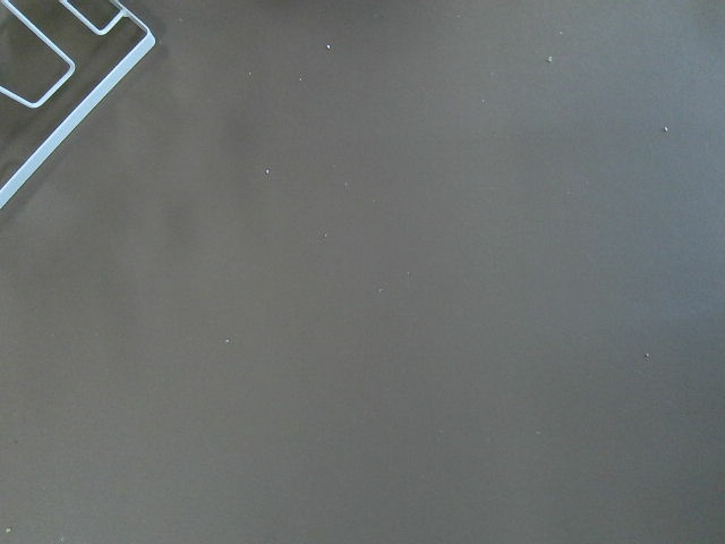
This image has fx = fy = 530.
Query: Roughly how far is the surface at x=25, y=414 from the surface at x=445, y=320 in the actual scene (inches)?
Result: 12.2
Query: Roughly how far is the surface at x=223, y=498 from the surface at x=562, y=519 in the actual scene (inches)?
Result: 10.2
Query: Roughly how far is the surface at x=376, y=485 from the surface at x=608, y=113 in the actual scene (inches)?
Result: 13.6
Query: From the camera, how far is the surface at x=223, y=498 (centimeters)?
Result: 38.2
